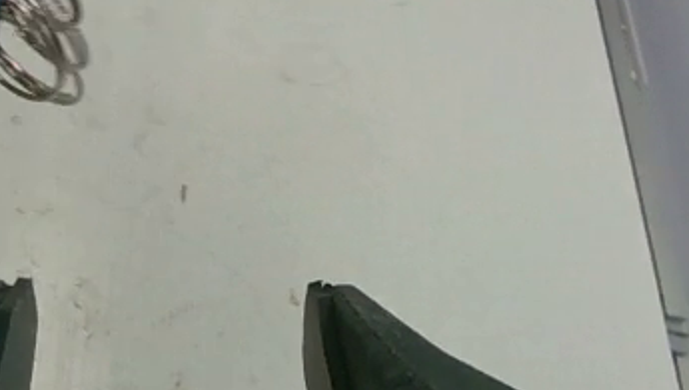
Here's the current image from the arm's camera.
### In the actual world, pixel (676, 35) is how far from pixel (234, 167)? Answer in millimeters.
Around 417 millimeters.

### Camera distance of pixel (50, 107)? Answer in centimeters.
That's 51.0 centimeters.

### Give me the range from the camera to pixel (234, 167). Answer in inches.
21.7 inches, roughly.

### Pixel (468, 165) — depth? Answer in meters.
I'd estimate 0.640 meters.

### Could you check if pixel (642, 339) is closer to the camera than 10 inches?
No.

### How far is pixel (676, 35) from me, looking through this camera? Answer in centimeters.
I'd say 76.9 centimeters.

